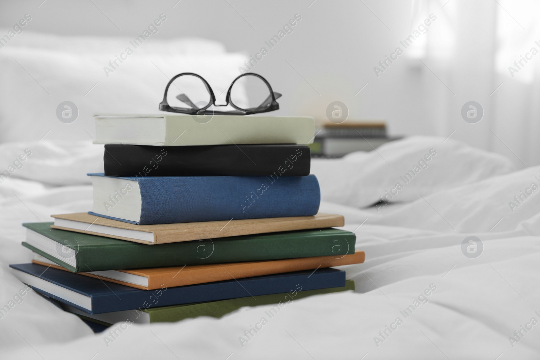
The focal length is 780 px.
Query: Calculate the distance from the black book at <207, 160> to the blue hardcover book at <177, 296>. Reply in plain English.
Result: About 15.1 cm, straight-line.
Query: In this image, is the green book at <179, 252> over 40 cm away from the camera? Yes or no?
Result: Yes
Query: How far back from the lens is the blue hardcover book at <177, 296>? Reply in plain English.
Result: Maybe 72.5 cm.
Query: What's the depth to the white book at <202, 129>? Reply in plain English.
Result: Roughly 78.7 cm.
